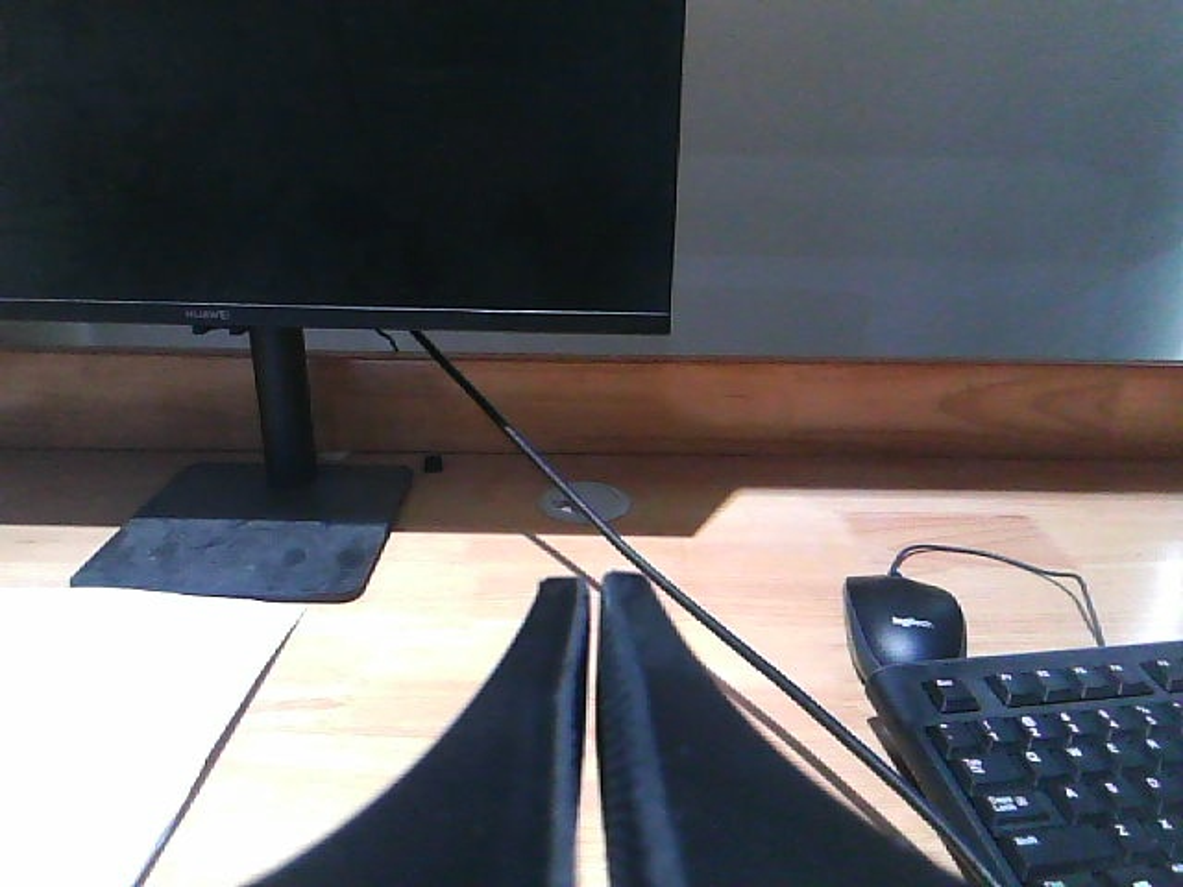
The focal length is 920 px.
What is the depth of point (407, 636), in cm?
51.9
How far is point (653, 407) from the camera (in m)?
0.754
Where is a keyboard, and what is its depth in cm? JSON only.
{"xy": [1045, 753], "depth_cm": 38.9}
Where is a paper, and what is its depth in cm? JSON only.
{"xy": [124, 684], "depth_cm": 46.1}
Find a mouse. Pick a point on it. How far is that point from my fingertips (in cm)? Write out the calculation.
Where the fingertips would meet: at (590, 641), depth ≈ 12.0 cm
Mouse: at (901, 619), depth ≈ 49.1 cm
Forward = object depth − fingertip depth = 49.1 − 12.0 = 37.1 cm
Right of the fingertips ≈ 16.5 cm
Down from the fingertips ≈ 8.1 cm
Distance = √(forward² + right² + down²) = √(37.1² + 16.5² + 8.1²) = 41.4 cm
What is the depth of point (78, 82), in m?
0.508
